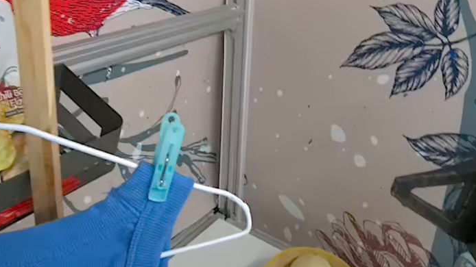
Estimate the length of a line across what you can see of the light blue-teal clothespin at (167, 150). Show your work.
Actual span ≈ 6.0 cm
Edges: (157, 202), (175, 113)
Span in pixels = √((175 - 157)² + (202 - 113)²) = 91 px
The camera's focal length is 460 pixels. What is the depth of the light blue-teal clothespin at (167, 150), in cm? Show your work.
Depth = focal length × actual span / span in pixels = 460 × 6.0 / 91 = 30.3 cm
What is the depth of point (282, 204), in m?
0.976
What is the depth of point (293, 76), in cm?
87.5
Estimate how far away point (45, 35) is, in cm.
36.2
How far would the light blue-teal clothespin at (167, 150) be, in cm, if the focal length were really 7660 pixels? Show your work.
Depth = focal length × actual span / span in pixels = 7660 × 6.0 / 91 = 505.1 cm
